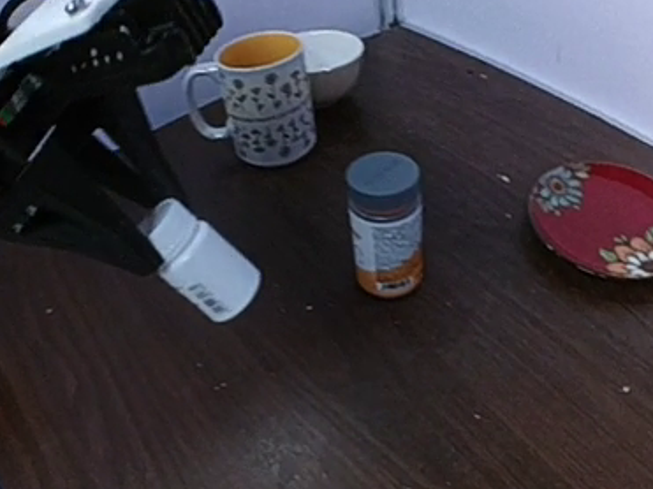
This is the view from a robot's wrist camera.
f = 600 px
Is point column 381, row 389 or point column 115, row 36 the nearer one? point column 115, row 36
Is point column 410, row 122 or point column 155, row 345 the nearer one? point column 155, row 345
Is point column 407, row 442 or point column 410, row 87 the nearer one? point column 407, row 442
Estimate how far from the lens point column 365, row 37 is. I need it in centimeters. 83.5 centimetres
If you stretched a string from point column 365, row 37 straight to point column 407, row 442, how long would it be in centimeters? 62.8 centimetres
